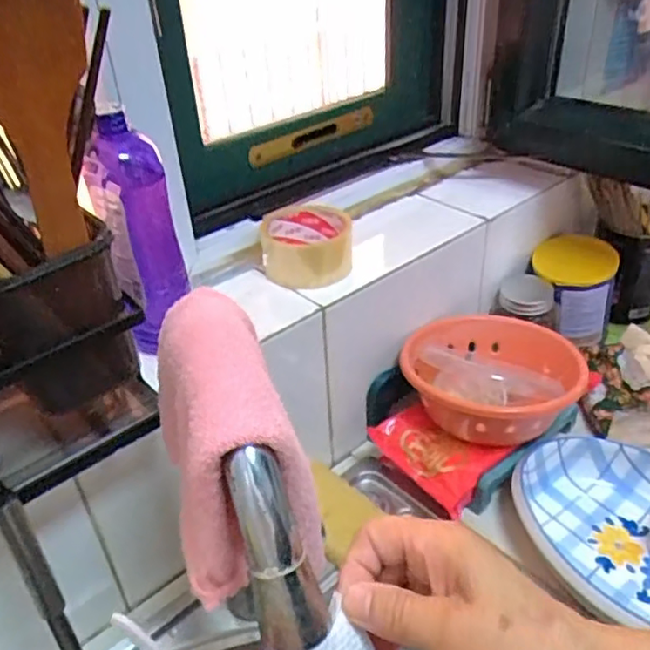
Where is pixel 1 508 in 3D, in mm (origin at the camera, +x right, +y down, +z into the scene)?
(-199, 113, 385)

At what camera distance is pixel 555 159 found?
735mm

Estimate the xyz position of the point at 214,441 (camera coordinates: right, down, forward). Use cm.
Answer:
(-4.6, 4.9, 26.4)

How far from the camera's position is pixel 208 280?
2.021 ft

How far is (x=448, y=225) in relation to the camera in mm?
739

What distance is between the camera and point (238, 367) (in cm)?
29.0

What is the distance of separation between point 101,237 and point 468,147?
542 mm

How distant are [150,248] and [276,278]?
15.3 centimetres

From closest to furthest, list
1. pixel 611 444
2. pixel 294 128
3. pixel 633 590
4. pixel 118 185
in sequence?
pixel 118 185, pixel 633 590, pixel 611 444, pixel 294 128

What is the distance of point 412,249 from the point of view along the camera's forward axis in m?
0.767

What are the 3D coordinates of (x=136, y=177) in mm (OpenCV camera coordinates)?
(-138, -108, 459)

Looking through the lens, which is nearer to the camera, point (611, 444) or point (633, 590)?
point (633, 590)

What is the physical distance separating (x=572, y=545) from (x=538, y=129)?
17.12 inches

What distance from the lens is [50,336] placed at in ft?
1.274

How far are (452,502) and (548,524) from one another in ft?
0.321

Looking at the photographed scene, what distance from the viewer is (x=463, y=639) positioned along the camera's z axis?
0.248 meters

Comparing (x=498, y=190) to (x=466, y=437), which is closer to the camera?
(x=466, y=437)

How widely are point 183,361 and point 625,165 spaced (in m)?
0.571

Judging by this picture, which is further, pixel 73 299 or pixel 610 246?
pixel 610 246

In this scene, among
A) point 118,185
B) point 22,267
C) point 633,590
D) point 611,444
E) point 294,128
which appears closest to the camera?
point 22,267

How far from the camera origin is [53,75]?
0.312 m

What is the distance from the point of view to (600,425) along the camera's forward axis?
684mm

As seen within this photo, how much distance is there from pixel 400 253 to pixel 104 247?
45.4 cm
